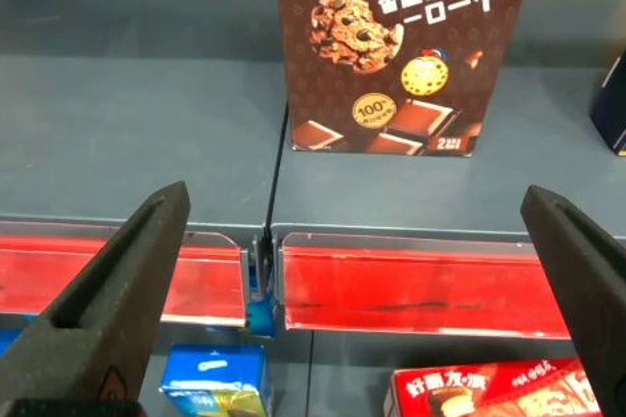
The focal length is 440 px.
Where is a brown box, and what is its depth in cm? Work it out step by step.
Position in the image: (397, 59)
Endpoints: (285, 64), (501, 64)
Span in the image = 501 - 285 = 216 px
Physical span ~ 9.2 cm
Depth = focal length * physical span / span in the image = 440 * 9.2 / 216 = 18.7 cm
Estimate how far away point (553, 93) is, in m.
0.250
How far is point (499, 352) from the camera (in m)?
0.517
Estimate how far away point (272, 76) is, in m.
0.264
